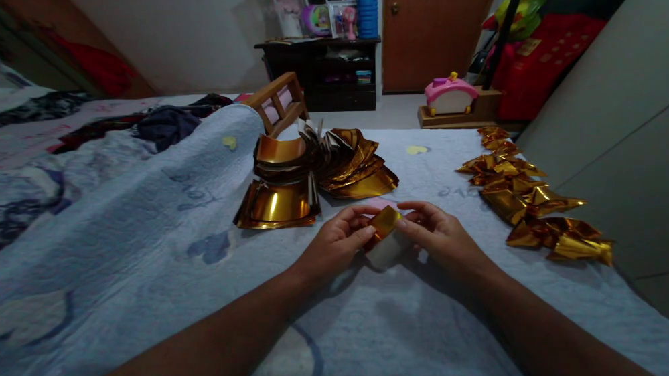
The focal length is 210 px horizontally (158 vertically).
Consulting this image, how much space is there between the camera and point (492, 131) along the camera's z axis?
0.48 metres

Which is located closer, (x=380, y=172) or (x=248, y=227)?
(x=248, y=227)

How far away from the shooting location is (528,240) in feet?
0.91

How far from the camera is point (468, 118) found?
97.2cm

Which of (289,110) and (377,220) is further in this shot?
(289,110)

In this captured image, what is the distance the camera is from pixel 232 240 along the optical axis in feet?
1.26

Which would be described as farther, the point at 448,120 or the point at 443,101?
the point at 448,120

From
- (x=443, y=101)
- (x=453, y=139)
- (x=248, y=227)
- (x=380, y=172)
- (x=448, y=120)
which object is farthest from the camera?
(x=448, y=120)

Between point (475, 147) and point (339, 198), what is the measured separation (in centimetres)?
38.1

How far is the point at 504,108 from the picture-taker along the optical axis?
34.28 inches

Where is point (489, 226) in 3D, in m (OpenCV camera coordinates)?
(0.251, 0.084, 0.321)

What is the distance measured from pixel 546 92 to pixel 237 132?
1.21 meters

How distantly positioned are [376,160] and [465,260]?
0.965 ft

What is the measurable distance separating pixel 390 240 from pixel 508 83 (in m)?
1.13

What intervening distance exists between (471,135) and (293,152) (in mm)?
468

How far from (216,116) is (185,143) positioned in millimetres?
154

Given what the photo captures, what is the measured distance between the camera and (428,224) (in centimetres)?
28.6

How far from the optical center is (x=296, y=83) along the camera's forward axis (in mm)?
982

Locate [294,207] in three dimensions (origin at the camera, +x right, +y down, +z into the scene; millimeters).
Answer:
(-66, 42, 375)

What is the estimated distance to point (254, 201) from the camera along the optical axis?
0.39 m

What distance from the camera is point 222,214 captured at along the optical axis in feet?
1.41

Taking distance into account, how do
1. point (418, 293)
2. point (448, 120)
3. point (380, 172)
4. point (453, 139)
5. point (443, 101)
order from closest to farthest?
point (418, 293), point (380, 172), point (453, 139), point (443, 101), point (448, 120)

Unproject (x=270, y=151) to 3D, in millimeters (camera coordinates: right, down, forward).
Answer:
(-129, -101, 435)
